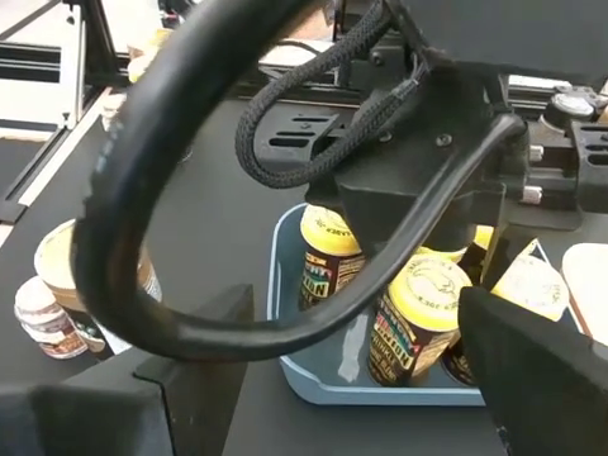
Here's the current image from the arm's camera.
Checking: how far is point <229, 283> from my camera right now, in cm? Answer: Roughly 37.1 cm
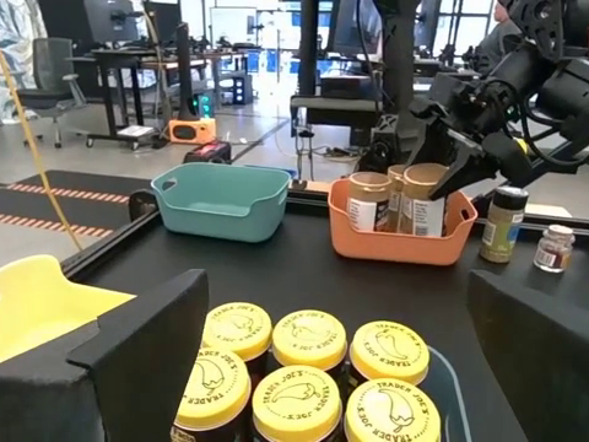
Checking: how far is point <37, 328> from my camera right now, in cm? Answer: Roughly 41.4 cm
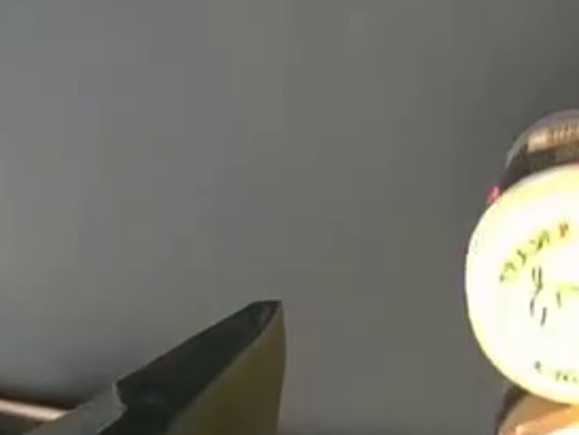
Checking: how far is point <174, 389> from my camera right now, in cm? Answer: Roughly 7.5 cm
